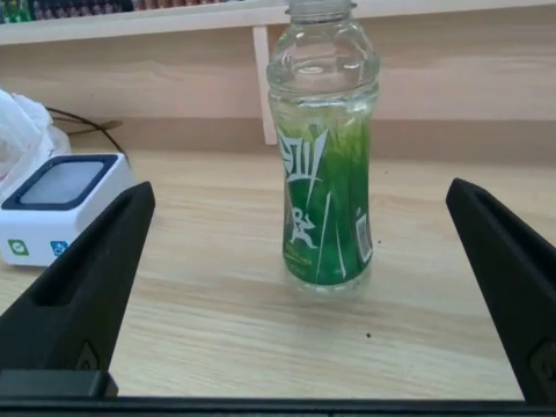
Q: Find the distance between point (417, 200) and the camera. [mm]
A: 391 mm
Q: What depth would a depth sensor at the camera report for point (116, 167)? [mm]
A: 387 mm
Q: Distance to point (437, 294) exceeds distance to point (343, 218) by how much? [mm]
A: 40 mm
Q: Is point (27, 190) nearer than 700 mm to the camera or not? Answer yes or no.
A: yes
